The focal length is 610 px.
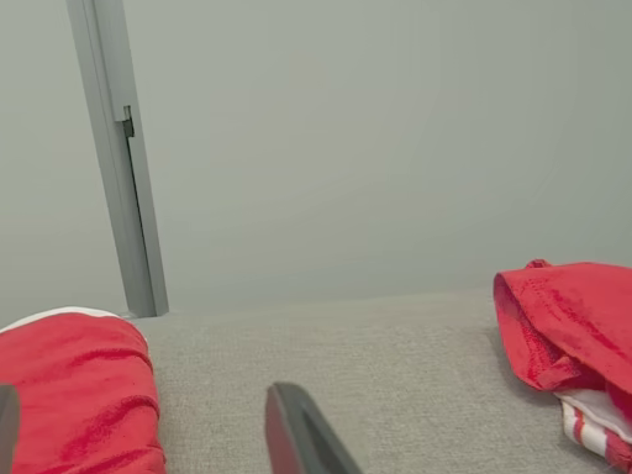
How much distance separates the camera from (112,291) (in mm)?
789

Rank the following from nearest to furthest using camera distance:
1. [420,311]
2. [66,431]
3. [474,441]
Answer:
1. [66,431]
2. [474,441]
3. [420,311]

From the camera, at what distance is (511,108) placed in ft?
2.450

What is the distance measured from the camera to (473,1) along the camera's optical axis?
28.00 inches

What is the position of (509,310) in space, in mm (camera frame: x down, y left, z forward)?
(44, -107, 393)

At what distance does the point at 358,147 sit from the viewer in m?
0.747

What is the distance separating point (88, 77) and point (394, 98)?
0.339m

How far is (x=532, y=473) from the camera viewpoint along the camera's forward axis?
0.930 feet

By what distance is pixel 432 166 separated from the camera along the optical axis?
0.760 m

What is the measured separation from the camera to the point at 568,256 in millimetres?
804

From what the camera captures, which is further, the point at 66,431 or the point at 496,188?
the point at 496,188

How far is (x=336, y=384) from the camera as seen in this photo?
0.352 meters

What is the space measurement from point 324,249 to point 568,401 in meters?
0.472

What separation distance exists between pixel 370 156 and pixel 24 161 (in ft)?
1.347

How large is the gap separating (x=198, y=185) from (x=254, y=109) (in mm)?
106

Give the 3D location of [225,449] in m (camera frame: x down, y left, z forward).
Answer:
(0.104, 0.042, 0.290)

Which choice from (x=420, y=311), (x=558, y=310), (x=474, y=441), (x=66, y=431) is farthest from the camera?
(x=420, y=311)

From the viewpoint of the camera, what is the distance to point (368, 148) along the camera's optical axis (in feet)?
2.454

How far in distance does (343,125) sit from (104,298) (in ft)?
1.194

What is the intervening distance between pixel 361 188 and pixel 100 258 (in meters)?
0.331

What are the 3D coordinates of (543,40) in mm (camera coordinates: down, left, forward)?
(-189, -213, 729)

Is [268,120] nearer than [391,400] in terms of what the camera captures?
No

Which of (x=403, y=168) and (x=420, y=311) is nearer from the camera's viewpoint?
(x=420, y=311)
